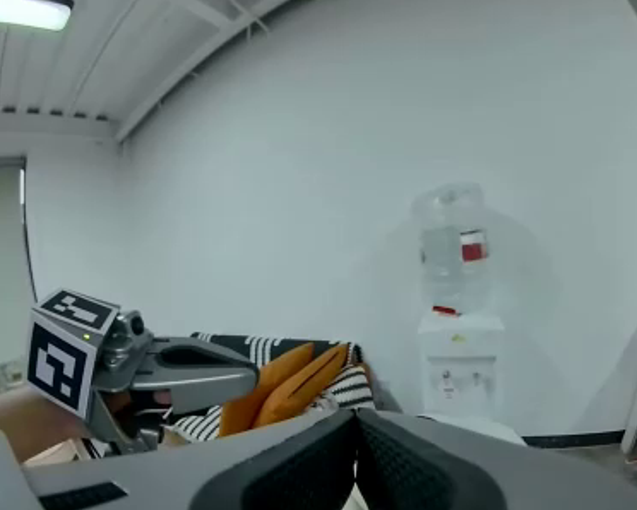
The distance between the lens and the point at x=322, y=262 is 136 centimetres.
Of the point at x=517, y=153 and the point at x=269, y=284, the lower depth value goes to the point at x=517, y=153.
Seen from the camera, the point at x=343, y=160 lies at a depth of 125 centimetres.
